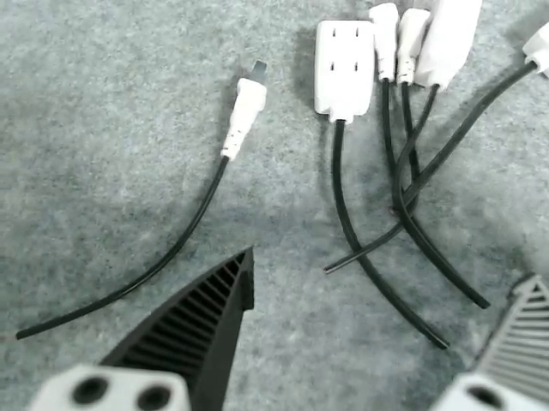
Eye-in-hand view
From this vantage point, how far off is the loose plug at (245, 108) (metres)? Roughly 0.190 m from the viewpoint.
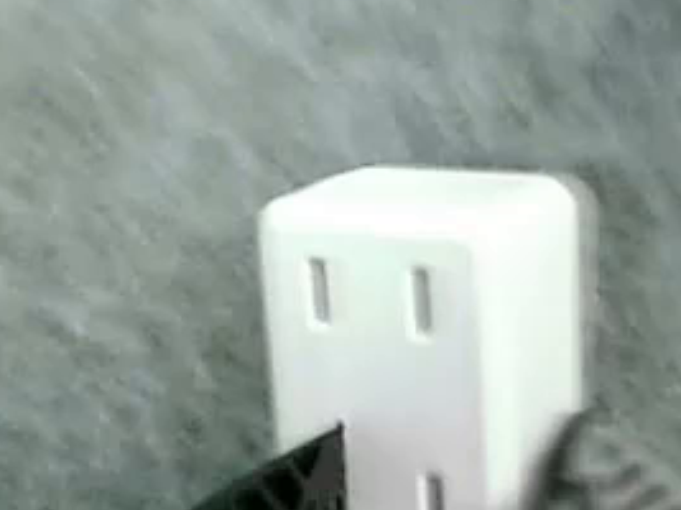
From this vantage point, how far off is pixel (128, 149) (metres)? Roughly 0.138 m from the viewpoint.
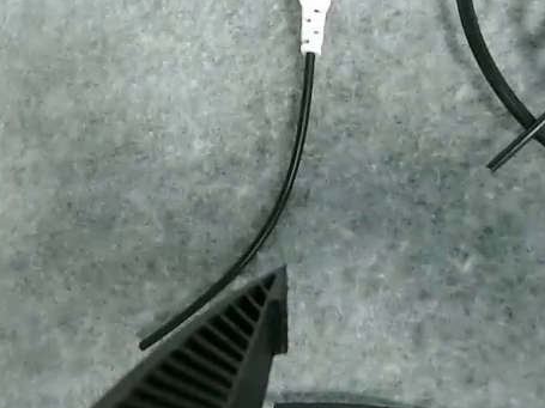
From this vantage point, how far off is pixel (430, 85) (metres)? Roughly 0.183 m from the viewpoint.
